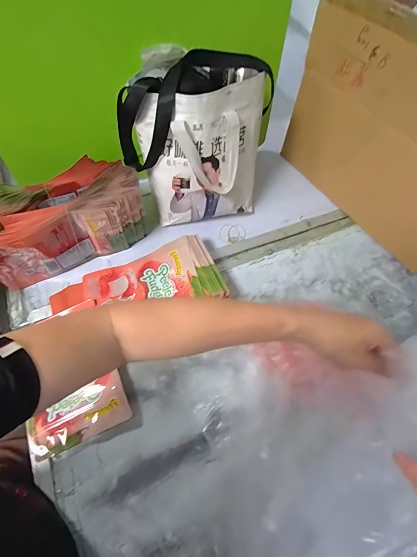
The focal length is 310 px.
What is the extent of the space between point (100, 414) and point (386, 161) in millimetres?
689

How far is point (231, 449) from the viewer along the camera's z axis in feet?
1.569

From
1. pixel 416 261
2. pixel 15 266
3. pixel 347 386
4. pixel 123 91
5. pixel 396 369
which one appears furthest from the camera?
pixel 416 261

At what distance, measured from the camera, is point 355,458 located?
42.0cm

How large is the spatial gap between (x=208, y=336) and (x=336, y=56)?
0.580m

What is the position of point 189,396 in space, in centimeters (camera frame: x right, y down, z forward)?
(-3.3, 20.0, 52.1)

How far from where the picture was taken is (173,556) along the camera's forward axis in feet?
1.367

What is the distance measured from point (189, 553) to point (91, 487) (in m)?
0.166

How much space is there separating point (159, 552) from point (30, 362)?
0.358 meters

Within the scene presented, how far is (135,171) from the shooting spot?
57.7cm

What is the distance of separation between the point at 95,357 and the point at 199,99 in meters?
0.406

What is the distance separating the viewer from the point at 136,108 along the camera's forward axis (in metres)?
0.503

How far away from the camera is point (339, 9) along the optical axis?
517mm

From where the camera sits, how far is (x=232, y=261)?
0.663m

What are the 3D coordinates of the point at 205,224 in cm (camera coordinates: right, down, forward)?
(-0.6, -12.4, 70.4)

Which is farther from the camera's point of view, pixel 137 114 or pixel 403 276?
pixel 403 276

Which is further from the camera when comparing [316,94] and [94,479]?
[316,94]

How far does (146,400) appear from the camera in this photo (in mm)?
519

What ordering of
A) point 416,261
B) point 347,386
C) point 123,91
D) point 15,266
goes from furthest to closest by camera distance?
point 416,261 → point 15,266 → point 123,91 → point 347,386

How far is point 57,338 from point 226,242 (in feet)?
1.524

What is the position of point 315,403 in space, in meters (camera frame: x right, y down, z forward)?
(0.161, 0.188, 0.461)

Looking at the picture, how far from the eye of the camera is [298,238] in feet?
2.296

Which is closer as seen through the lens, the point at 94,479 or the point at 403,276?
the point at 94,479
